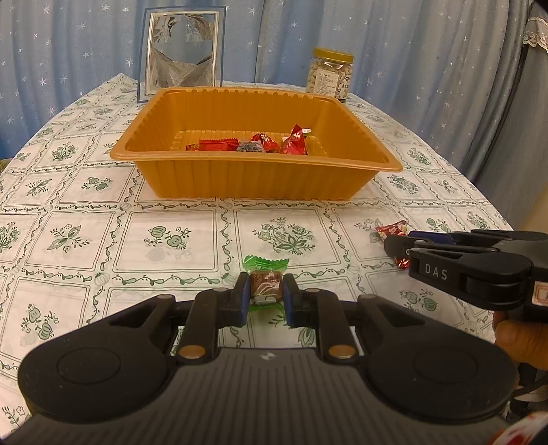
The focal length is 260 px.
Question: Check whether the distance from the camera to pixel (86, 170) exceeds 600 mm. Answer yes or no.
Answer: No.

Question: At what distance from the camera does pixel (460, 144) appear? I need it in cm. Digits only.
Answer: 99.1

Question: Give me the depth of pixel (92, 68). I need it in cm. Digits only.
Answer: 57.1

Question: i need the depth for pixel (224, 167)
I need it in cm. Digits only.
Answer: 21.1

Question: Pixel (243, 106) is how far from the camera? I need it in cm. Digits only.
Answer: 35.3

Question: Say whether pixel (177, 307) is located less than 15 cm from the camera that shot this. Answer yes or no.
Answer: Yes.

